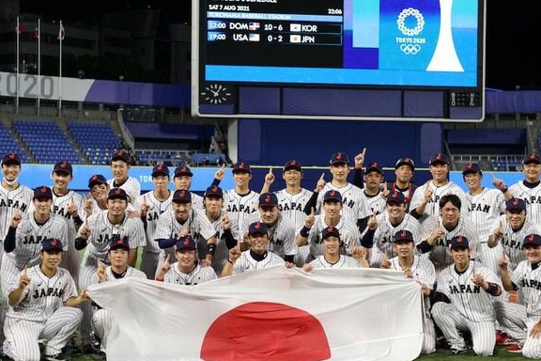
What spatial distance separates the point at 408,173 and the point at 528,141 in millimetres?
34766

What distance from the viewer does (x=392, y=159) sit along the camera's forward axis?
32.2m

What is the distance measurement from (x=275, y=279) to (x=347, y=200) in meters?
2.36

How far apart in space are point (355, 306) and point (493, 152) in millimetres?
38041

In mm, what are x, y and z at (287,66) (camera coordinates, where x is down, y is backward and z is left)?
(-3896, -28274, -593)

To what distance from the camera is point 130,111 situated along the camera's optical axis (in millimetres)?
44182

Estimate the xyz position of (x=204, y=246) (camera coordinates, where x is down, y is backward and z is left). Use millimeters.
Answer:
(832, -10426, 832)

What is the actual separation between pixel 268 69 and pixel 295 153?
461 cm

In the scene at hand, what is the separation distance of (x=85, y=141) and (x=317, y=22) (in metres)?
16.6

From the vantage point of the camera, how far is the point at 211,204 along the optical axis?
1024cm

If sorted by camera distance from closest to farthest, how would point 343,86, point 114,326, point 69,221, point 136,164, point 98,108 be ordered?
point 114,326 → point 69,221 → point 343,86 → point 136,164 → point 98,108

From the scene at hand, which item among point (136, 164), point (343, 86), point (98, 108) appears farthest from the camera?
point (98, 108)

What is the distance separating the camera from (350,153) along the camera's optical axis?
105 ft

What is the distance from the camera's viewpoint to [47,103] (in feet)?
146

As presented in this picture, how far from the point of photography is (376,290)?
361 inches

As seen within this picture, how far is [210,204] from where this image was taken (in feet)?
33.6

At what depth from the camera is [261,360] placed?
8.62 metres

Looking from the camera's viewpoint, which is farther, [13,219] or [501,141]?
[501,141]

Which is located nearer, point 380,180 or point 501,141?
point 380,180

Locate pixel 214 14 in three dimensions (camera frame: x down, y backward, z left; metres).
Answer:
(-5.56, -27.75, 1.87)

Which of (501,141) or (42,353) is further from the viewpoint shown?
(501,141)

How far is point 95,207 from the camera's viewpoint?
10495 millimetres

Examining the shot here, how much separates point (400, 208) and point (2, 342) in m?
4.89
